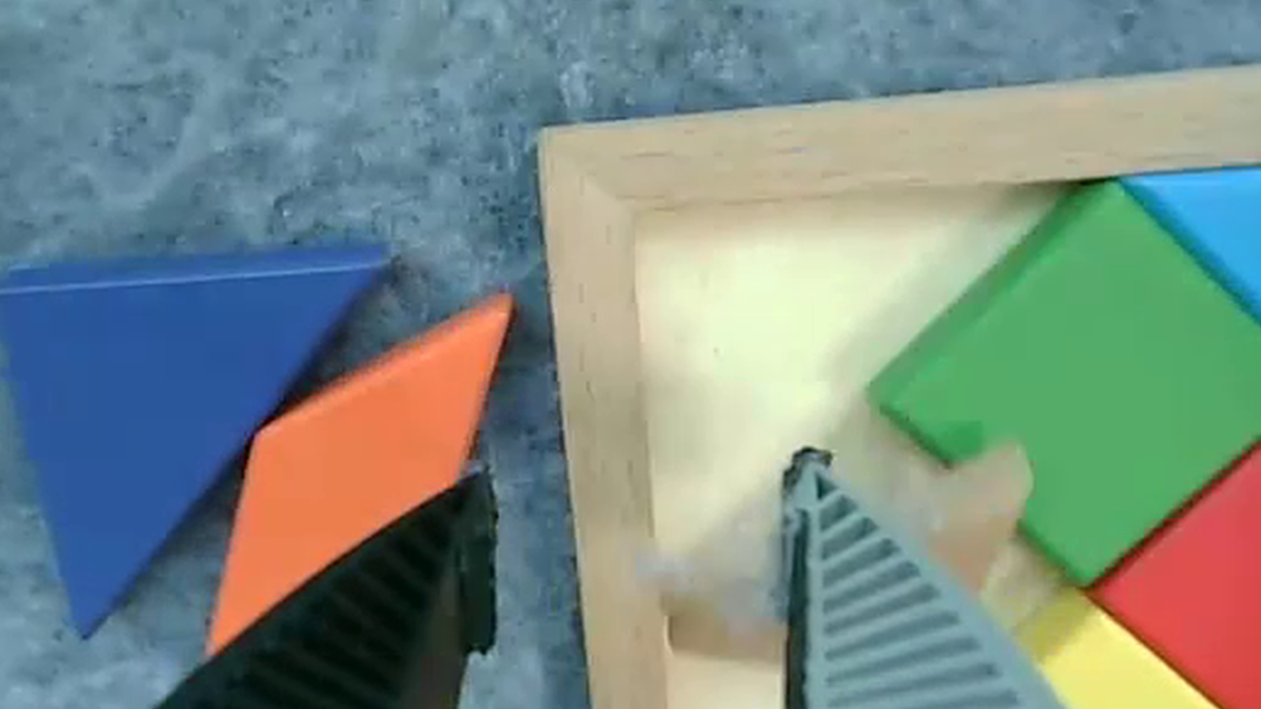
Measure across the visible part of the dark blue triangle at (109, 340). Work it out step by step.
Actual size ≈ 3.3 cm
Edge pixels: (18, 267), (242, 448)
Size in pixels = √((242 − 18)² + (448 − 267)²) = 288 px
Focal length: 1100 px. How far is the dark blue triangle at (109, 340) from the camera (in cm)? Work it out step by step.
Depth = focal length × actual size / size in pixels = 1100 × 3.3 / 288 = 12.6 cm
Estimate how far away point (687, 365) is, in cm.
13.2
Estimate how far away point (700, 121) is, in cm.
12.1
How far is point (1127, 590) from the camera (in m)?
0.130
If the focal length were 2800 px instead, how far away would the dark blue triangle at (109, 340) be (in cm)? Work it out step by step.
Depth = focal length × actual size / size in pixels = 2800 × 3.3 / 288 = 32.1 cm
